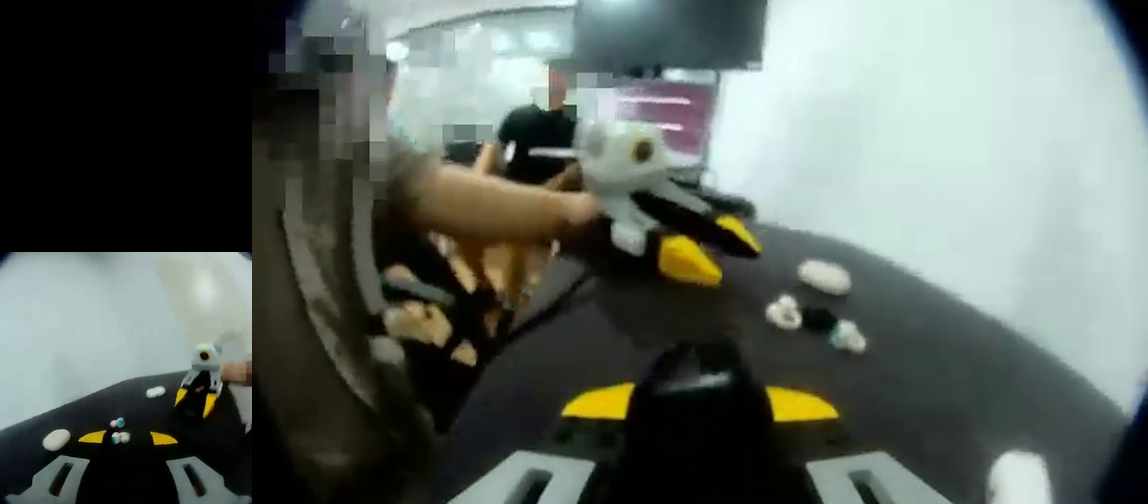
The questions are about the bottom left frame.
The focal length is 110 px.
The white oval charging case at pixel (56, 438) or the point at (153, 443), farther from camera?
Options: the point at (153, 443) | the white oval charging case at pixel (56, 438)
the white oval charging case at pixel (56, 438)
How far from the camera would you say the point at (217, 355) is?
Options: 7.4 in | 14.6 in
7.4 in
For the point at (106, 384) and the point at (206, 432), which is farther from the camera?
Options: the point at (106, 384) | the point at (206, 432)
the point at (106, 384)
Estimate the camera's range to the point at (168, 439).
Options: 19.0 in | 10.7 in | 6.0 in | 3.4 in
3.4 in
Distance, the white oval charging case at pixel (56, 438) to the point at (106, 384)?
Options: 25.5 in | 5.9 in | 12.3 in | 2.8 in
25.5 in
